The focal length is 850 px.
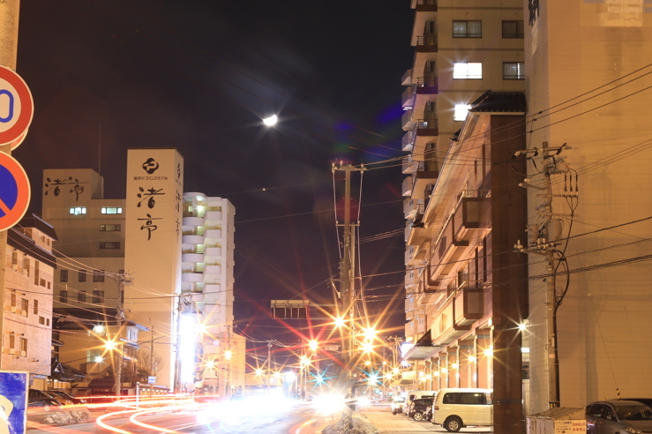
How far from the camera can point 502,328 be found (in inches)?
1465

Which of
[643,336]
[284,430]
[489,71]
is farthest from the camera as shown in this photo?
[489,71]

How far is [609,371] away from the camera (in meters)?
34.3

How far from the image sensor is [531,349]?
3679 cm

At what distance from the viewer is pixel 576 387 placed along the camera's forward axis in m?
34.1

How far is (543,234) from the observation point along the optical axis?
30.9 meters

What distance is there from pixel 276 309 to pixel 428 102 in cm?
2995

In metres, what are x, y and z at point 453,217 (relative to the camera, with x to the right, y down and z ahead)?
(7.11, 0.03, 47.36)

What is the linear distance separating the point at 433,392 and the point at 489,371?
11.8 metres

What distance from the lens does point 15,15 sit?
7537 mm

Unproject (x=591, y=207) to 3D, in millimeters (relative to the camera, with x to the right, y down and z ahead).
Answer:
(11091, -386, 35304)

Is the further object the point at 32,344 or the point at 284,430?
the point at 32,344

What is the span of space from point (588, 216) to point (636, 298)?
395 centimetres

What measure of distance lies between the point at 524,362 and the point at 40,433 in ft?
74.6

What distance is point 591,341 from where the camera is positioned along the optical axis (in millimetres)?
34535

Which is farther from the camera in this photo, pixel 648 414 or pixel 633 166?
pixel 633 166

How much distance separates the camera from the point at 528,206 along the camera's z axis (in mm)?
37838

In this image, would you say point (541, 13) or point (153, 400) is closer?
point (541, 13)

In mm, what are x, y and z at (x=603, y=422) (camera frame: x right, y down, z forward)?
(9390, 6979, 28416)

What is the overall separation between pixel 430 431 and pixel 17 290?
4147cm

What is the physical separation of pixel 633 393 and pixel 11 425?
32.0m

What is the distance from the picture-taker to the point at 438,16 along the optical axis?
225ft

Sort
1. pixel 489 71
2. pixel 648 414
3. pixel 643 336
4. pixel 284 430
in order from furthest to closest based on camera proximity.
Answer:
pixel 489 71 > pixel 284 430 > pixel 643 336 > pixel 648 414
